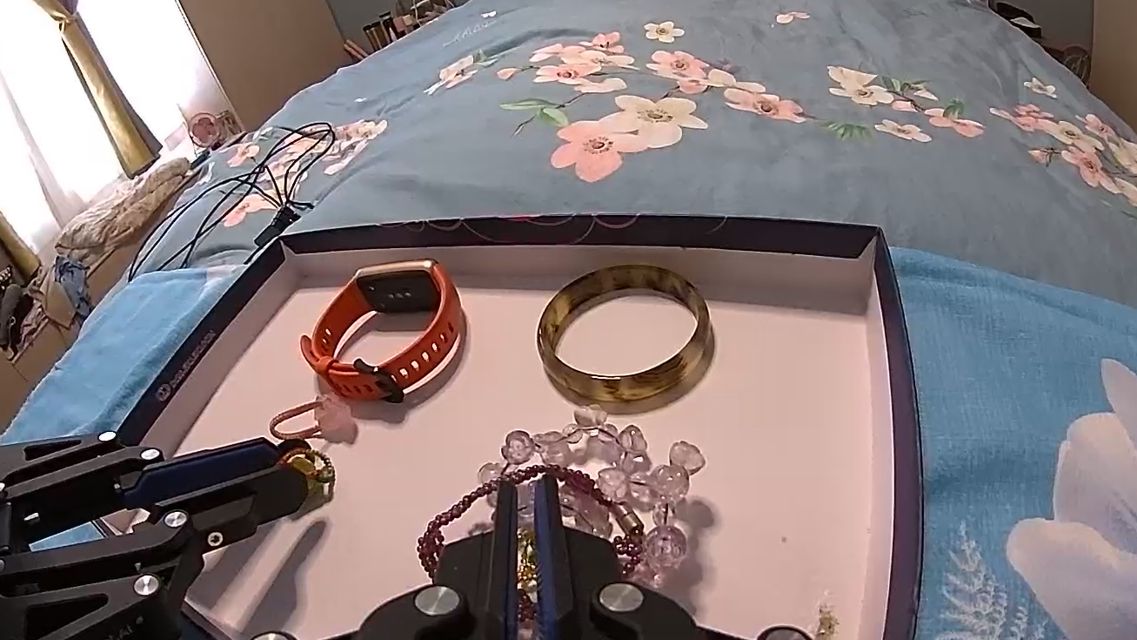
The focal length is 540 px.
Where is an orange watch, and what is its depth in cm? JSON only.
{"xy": [406, 286], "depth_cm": 22.5}
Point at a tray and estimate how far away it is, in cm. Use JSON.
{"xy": [802, 515], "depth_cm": 12.8}
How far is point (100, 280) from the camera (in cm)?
160.1
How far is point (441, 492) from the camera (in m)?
0.170
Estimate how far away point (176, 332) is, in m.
0.298
